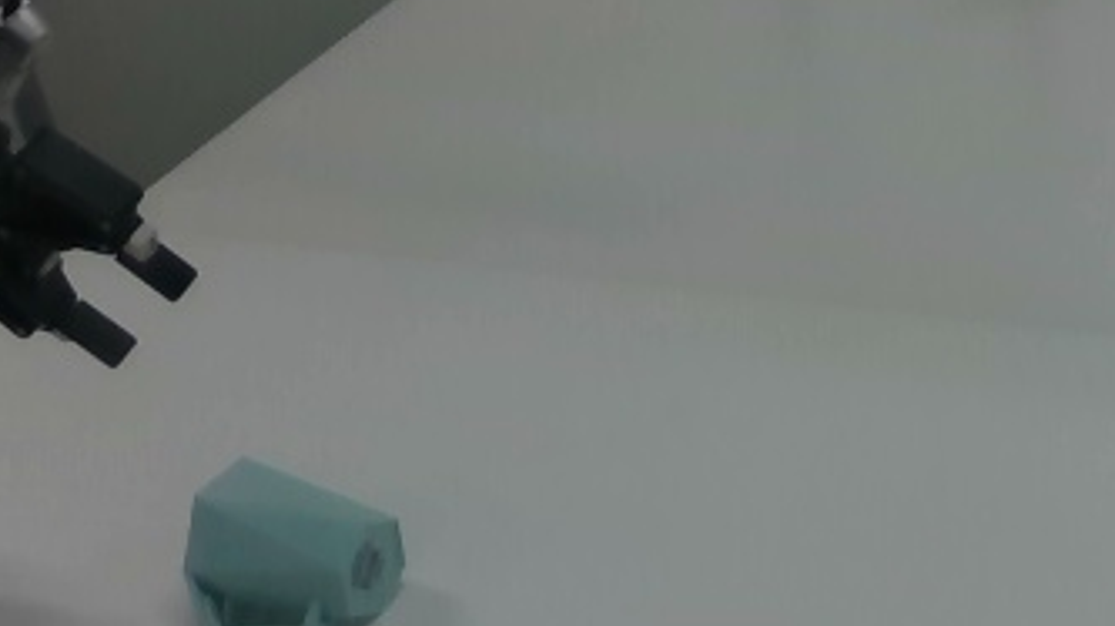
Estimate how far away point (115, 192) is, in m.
1.024
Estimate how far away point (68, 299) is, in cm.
111.5
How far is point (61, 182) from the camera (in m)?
1.009
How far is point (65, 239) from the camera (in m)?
1.036
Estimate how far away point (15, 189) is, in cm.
102.9
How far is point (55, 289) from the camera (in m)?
1.116
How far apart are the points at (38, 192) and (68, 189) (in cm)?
4.5
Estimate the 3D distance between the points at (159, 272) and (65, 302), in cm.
10.0
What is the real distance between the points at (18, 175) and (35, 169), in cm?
2.8
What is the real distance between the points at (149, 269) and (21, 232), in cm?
6.7
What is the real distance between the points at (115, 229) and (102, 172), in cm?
2.9
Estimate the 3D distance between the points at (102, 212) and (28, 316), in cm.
13.5
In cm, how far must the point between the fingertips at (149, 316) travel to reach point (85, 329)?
4.8
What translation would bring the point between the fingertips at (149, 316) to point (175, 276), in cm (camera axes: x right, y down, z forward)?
2.5, -1.9, -3.8
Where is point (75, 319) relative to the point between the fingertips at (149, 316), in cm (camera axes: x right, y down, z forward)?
-4.7, 0.1, 2.2
